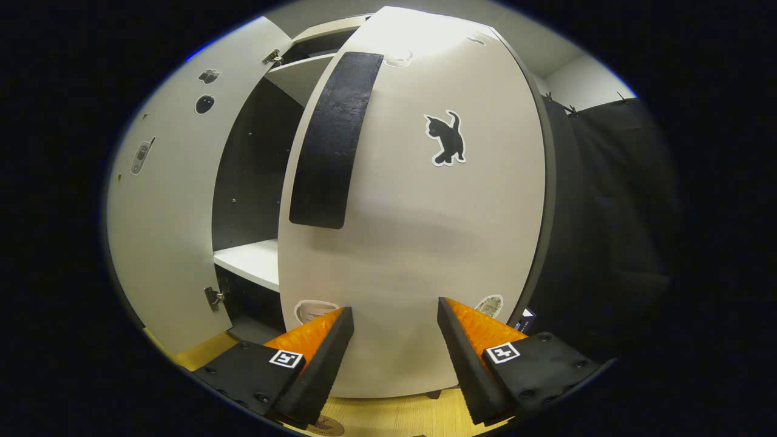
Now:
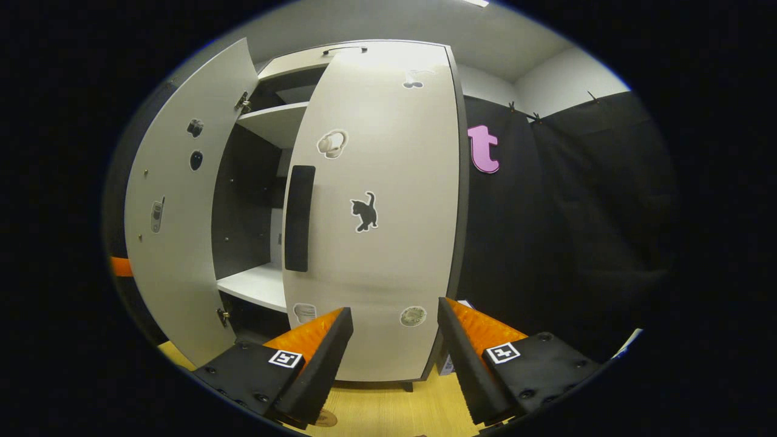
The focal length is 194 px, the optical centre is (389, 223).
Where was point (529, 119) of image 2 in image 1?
[566, 111]
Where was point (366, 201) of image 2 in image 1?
[449, 122]
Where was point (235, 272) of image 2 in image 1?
[239, 243]
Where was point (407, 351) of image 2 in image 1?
hidden
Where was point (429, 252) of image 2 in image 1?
[528, 209]
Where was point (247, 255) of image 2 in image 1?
[258, 225]
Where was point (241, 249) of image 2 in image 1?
[251, 217]
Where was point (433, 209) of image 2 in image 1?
[530, 152]
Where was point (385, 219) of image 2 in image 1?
[476, 151]
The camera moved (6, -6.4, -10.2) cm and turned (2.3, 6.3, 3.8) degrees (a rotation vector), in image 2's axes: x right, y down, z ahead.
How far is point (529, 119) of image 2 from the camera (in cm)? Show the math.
Same point in image 1: (566, 111)
Lens distortion: too large to triangulate
Estimated depth ≈ 82.1 cm
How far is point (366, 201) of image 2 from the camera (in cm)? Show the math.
Same point in image 1: (449, 122)
Lens distortion: too large to triangulate
Estimated depth ≈ 25.7 cm
